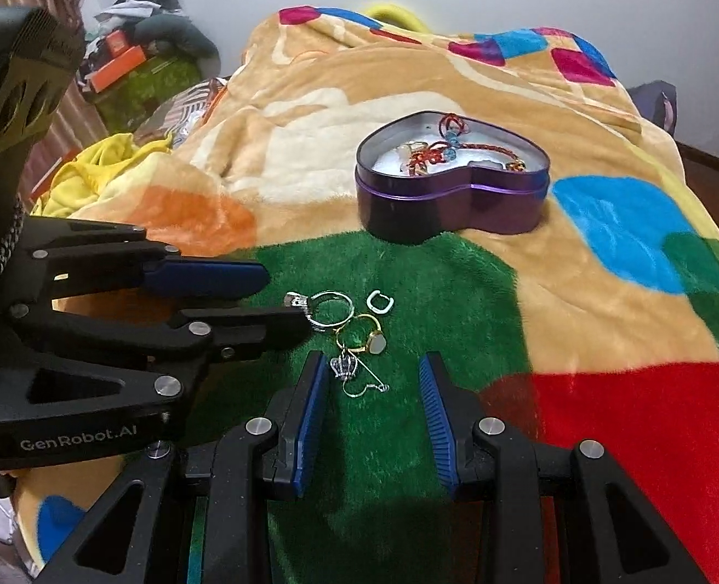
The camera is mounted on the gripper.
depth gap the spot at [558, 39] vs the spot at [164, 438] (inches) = 14.6
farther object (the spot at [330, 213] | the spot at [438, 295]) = spot at [330, 213]
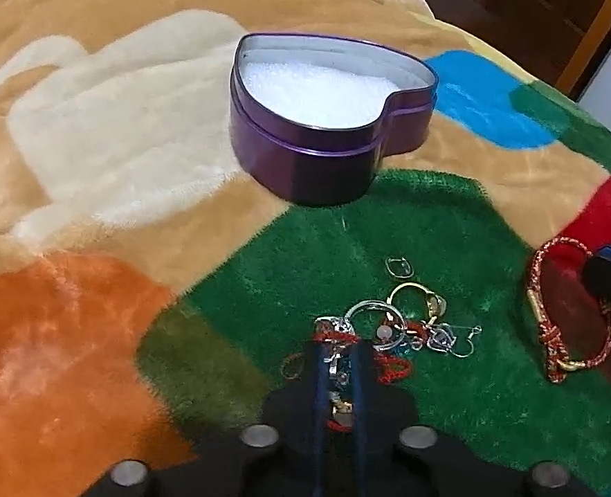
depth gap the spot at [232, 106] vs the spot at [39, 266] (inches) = 1.7
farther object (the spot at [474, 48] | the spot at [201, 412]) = spot at [474, 48]
